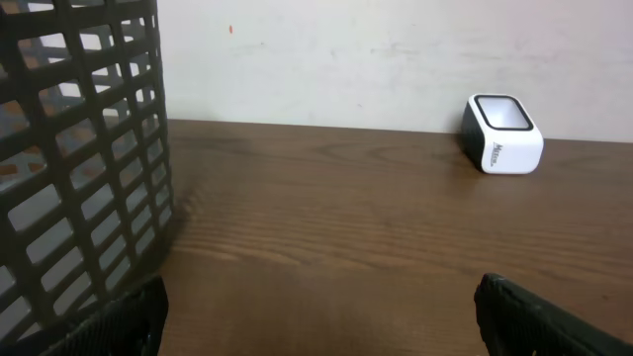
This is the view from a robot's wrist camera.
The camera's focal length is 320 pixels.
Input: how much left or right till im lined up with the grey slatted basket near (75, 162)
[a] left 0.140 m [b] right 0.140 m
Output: [a] left 0.140 m
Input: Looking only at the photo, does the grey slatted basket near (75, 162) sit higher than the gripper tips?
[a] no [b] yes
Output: [b] yes
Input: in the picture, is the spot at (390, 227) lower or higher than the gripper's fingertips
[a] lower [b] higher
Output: [b] higher
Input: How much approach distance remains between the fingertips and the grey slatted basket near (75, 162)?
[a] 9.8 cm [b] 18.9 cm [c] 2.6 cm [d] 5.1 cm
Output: [a] 9.8 cm
